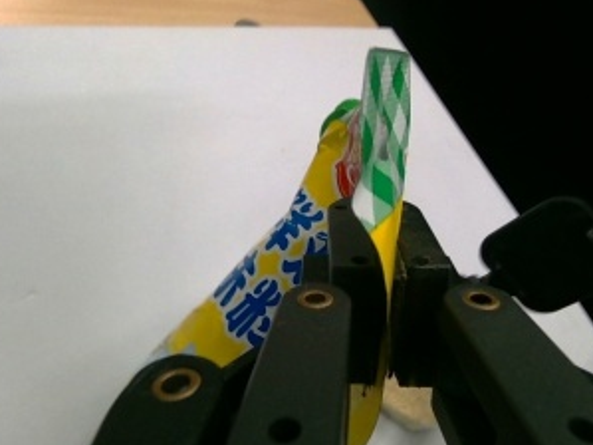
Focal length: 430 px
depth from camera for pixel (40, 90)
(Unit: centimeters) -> 27.1
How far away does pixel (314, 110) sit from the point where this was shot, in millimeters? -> 408
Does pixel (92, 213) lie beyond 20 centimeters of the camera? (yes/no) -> Yes
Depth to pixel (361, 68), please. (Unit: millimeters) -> 484
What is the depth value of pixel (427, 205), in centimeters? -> 44.1
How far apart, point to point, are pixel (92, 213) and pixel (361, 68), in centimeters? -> 34.4
